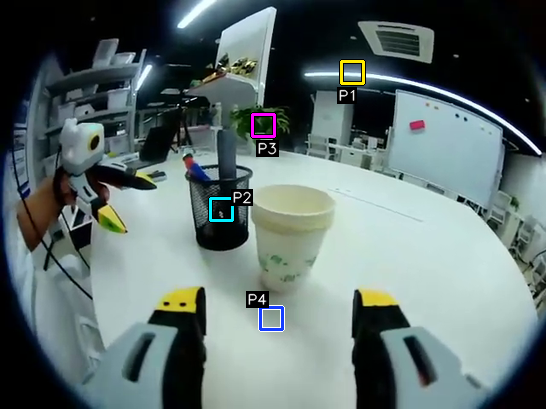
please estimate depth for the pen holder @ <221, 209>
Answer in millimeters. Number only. 206
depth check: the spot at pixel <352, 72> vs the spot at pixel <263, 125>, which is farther spot at pixel <352, 72>
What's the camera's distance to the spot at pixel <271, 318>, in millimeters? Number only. 143
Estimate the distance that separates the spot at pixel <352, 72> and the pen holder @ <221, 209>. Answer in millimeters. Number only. 4310
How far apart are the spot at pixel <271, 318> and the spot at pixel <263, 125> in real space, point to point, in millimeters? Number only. 933
